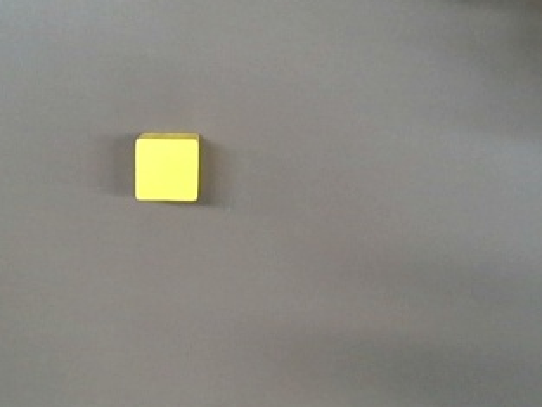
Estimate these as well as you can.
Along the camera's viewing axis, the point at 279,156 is 58.1 cm out.
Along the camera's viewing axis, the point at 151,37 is 55.4 cm out.
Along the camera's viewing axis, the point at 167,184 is 52.7 cm out.
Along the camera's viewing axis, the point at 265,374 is 62.0 cm out.
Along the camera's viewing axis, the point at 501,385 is 63.5 cm out.
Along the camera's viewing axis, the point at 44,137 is 56.5 cm out.
